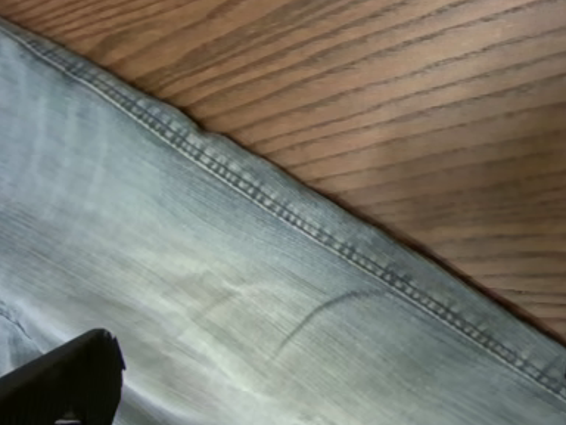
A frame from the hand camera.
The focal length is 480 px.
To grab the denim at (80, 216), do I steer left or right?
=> That's left.
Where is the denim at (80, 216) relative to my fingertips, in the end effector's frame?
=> Go 15.6 cm to the left, 6.3 cm down and 17.4 cm forward.
